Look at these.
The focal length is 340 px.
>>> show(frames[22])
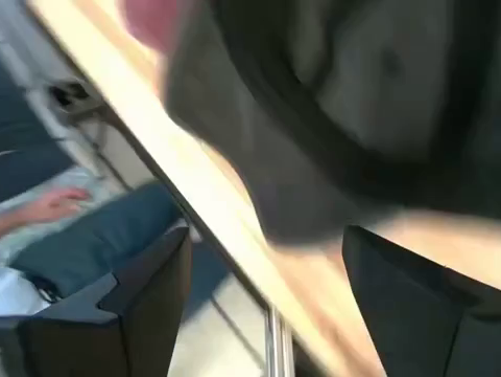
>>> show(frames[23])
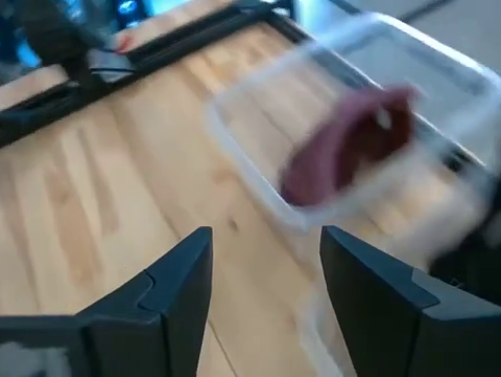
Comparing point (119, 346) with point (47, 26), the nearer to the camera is point (119, 346).
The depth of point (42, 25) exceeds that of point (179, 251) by 40.9 cm.
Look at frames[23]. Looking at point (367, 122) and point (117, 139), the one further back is point (117, 139).
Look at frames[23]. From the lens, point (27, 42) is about 49.9 cm away.
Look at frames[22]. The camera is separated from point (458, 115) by 16.9 cm.
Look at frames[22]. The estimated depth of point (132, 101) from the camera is 34.8 cm.
